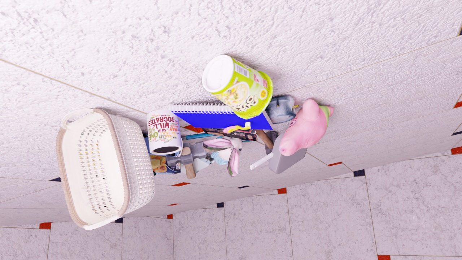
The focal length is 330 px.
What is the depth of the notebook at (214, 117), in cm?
78.0
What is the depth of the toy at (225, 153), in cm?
99.7
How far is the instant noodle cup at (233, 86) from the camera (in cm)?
60.6
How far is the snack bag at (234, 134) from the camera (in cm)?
90.7
